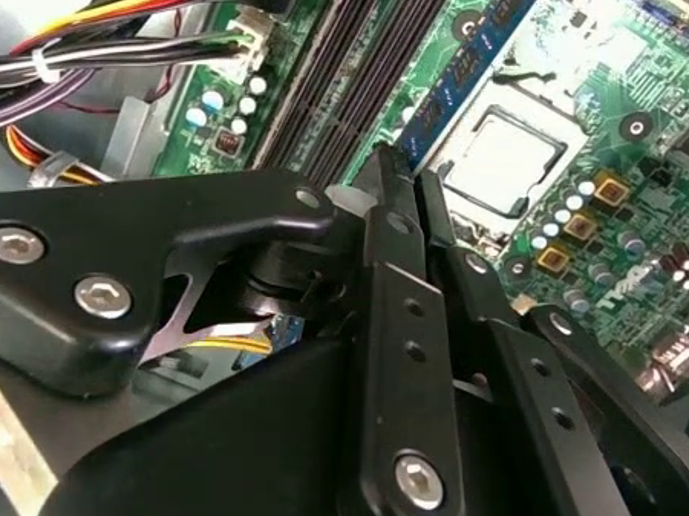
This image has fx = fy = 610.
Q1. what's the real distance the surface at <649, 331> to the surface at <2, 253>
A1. The straight-line distance between the surface at <649, 331> and the surface at <2, 253> is 27.9 centimeters.

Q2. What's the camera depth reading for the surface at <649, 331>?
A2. The surface at <649, 331> is at a depth of 28.1 centimeters.

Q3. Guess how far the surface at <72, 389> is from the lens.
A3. The surface at <72, 389> appears at a camera distance of 7.3 centimeters.

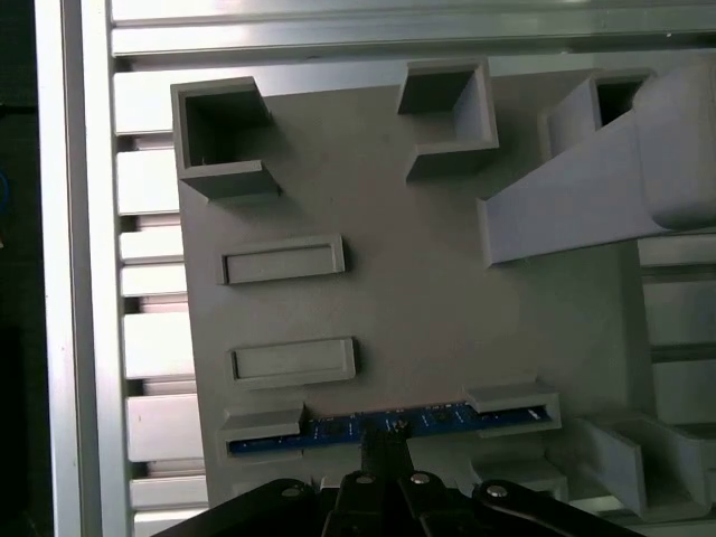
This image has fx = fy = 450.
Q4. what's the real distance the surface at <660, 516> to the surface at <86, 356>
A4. The straight-line distance between the surface at <660, 516> and the surface at <86, 356> is 26.1 centimeters.

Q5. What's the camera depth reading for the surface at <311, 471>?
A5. The surface at <311, 471> is at a depth of 20.5 centimeters.

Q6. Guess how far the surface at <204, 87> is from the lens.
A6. The surface at <204, 87> appears at a camera distance of 17.4 centimeters.

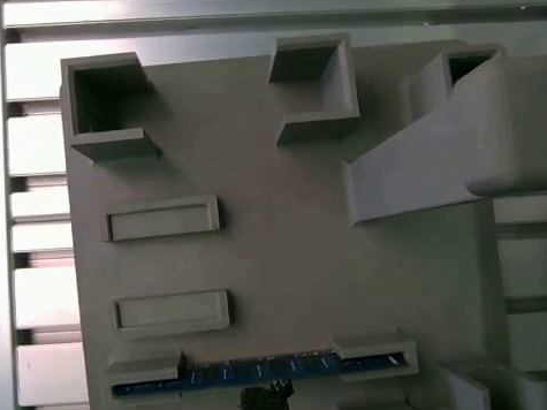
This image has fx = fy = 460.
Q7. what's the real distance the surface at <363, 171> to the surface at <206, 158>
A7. The straight-line distance between the surface at <363, 171> and the surface at <206, 158> is 7.8 centimeters.

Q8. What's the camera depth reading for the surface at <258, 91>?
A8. The surface at <258, 91> is at a depth of 23.9 centimeters.

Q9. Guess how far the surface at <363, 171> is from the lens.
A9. The surface at <363, 171> appears at a camera distance of 21.5 centimeters.

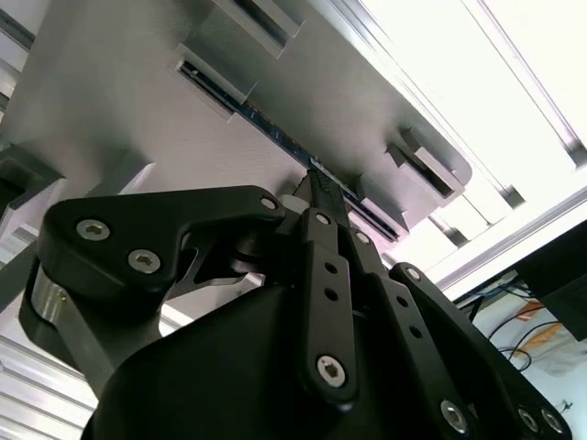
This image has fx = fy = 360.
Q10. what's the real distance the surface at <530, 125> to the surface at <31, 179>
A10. The straight-line distance between the surface at <530, 125> and the surface at <31, 179> is 27.7 centimeters.

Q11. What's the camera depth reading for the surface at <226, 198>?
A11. The surface at <226, 198> is at a depth of 11.0 centimeters.

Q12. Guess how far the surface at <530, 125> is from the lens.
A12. The surface at <530, 125> appears at a camera distance of 19.2 centimeters.

